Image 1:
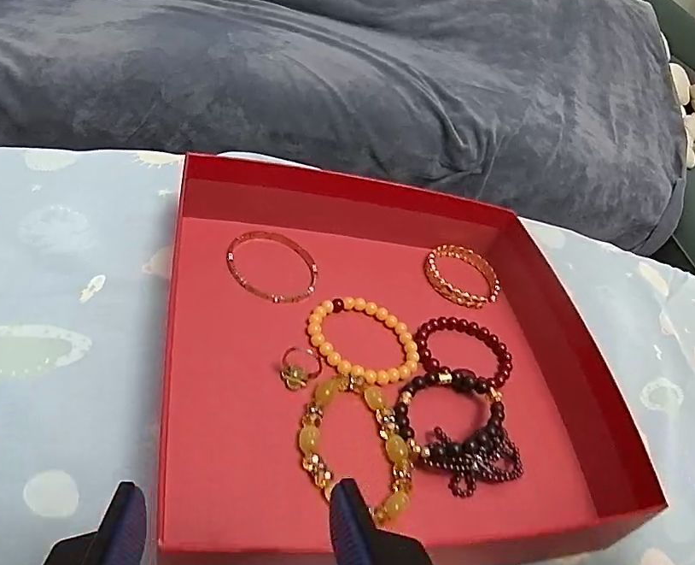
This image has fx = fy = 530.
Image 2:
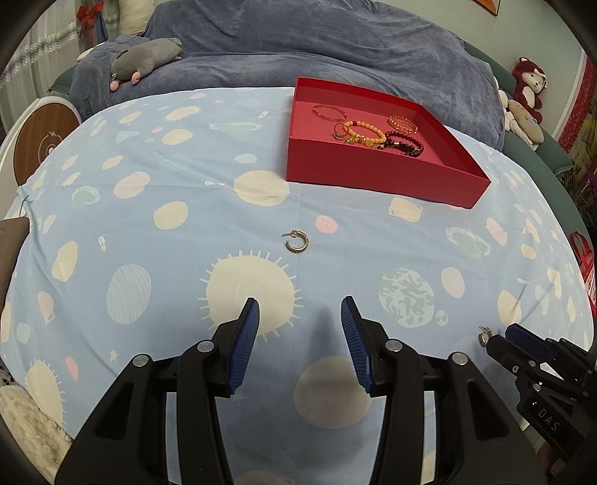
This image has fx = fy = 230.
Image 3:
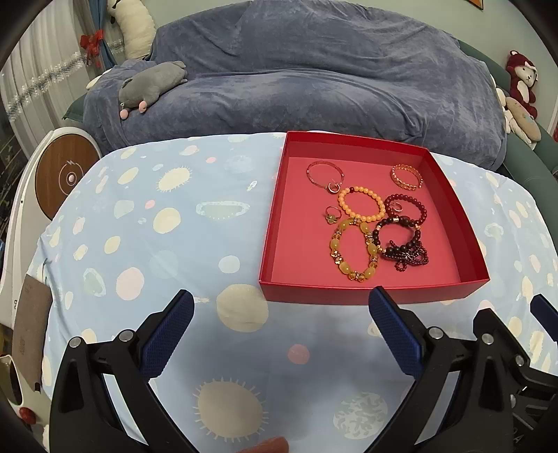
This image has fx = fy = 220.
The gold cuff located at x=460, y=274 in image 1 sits 0.380 m from the camera.
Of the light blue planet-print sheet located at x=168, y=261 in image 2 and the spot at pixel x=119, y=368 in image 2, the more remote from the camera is the light blue planet-print sheet located at x=168, y=261 in image 2.
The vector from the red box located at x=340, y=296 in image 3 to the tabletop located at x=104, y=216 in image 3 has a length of 0.386 m.
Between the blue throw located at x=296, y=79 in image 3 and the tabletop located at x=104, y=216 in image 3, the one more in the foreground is the tabletop.
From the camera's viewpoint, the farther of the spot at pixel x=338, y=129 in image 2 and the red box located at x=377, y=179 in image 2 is the spot at pixel x=338, y=129 in image 2.
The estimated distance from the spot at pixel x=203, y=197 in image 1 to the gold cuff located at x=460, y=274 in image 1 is 0.188 m.
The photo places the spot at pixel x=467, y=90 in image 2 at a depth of 0.785 m.
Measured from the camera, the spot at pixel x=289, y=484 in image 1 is 0.217 m away.
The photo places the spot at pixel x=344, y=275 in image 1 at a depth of 0.338 m.
